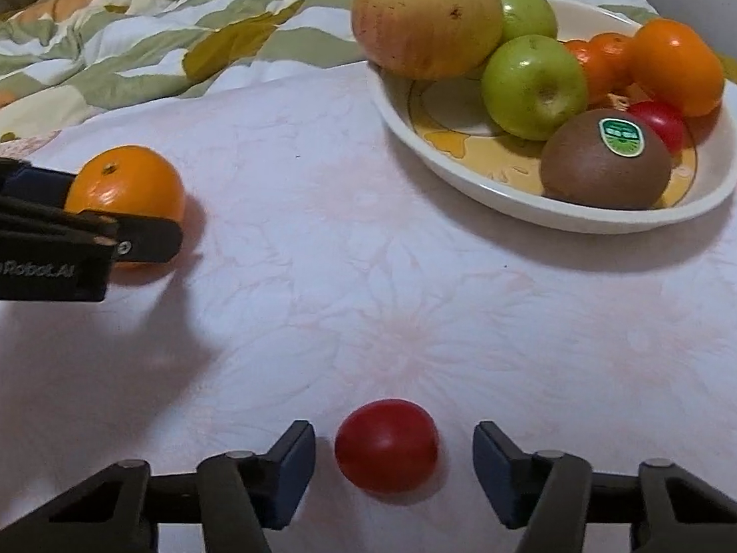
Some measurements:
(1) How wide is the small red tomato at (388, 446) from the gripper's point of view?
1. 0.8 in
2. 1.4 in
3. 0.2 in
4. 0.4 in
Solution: 2. 1.4 in
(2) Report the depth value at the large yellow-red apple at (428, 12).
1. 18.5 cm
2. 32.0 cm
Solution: 1. 18.5 cm
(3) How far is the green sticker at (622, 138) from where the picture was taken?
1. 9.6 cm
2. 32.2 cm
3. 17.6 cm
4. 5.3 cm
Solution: 3. 17.6 cm
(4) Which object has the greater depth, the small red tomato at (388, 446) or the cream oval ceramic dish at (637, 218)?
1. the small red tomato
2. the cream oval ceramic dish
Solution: 2. the cream oval ceramic dish
